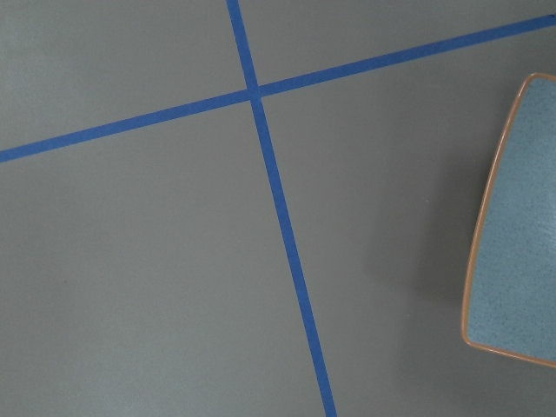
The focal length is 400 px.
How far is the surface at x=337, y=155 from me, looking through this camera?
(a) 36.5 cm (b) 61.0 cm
(a) 36.5 cm
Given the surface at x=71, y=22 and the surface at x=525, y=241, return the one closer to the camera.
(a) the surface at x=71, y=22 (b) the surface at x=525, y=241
(b) the surface at x=525, y=241
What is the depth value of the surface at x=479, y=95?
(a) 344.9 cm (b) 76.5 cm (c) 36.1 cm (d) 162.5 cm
(c) 36.1 cm
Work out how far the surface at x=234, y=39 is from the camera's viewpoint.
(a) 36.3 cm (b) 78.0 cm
(a) 36.3 cm
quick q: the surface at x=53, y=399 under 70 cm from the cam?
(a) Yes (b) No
(a) Yes
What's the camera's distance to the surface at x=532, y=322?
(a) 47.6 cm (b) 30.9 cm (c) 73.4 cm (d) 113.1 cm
(b) 30.9 cm
